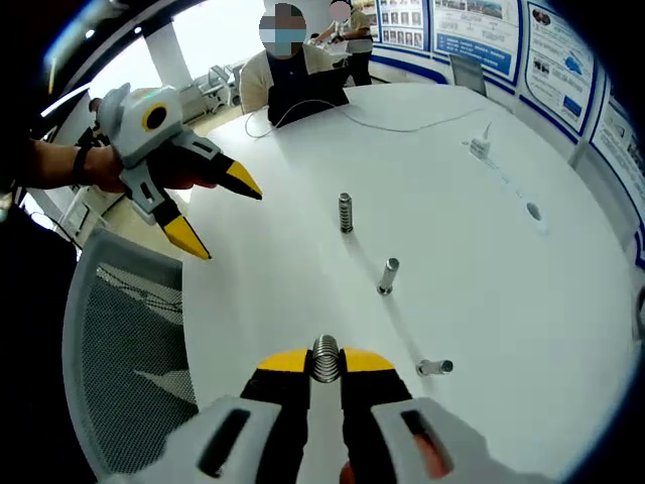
Depth reading at the spot at [273, 145]?
1: 66 cm
2: 41 cm
3: 106 cm
4: 170 cm
2
Depth reading at the table at [292, 161]?
1: 156 cm
2: 323 cm
3: 75 cm
4: 36 cm
4
Depth reading at the spot at [183, 222]?
1: 15 cm
2: 9 cm
3: 5 cm
1
